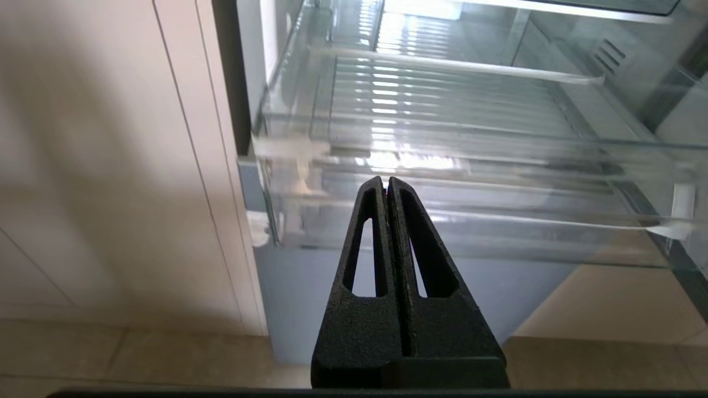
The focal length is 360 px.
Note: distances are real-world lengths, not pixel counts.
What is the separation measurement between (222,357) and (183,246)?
0.465 meters

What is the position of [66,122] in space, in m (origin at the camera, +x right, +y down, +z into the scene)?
(-0.457, -0.115, 0.562)

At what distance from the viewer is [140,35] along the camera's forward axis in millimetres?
461

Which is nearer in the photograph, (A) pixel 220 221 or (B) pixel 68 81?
(B) pixel 68 81

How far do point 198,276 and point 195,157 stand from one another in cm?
38.6

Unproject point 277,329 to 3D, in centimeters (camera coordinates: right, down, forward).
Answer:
(-19.5, 33.2, 89.2)

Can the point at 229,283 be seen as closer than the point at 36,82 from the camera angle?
No

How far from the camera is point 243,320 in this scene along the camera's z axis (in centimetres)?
104.3

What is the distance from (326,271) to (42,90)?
1.742 feet

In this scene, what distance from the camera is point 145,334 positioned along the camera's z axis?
1087 millimetres

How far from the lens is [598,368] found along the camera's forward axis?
3.747 feet

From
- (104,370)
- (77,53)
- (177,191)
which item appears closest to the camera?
(77,53)

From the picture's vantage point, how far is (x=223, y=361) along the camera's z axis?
1058 mm

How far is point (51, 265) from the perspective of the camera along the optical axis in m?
0.847

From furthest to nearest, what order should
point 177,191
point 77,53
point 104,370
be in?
point 104,370, point 177,191, point 77,53

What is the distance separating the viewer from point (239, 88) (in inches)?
20.59

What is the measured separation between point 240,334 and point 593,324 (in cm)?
107.7

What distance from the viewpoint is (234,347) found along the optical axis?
109.0 centimetres

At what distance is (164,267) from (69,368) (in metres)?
0.505

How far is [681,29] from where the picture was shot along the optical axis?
0.435 metres

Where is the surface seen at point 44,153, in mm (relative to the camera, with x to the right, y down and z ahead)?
(-532, -72, 607)

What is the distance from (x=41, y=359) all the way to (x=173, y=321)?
1.222 feet

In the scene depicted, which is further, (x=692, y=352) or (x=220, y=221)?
(x=692, y=352)
